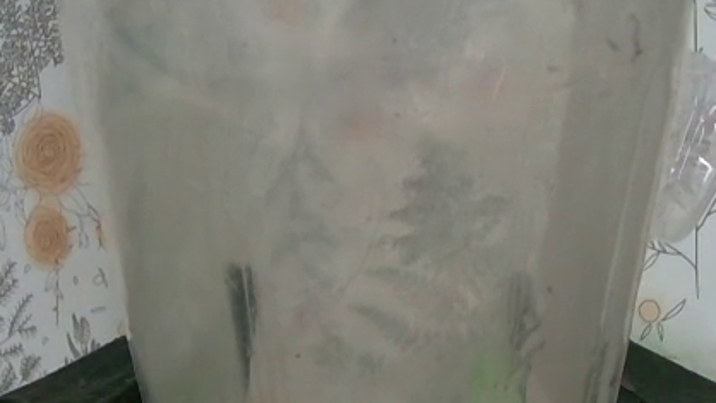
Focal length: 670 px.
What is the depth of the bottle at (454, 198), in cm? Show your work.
Physical size ≈ 26.5 cm
Endpoints: (110, 198), (689, 198)
Size in the image = 689 − 110 = 579 px
Depth = focal length × physical size ÷ size in the image = 670 × 26.5 ÷ 579 = 30.7 cm
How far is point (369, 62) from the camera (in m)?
0.310
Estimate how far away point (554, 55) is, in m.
0.281
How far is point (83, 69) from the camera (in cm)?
33.4
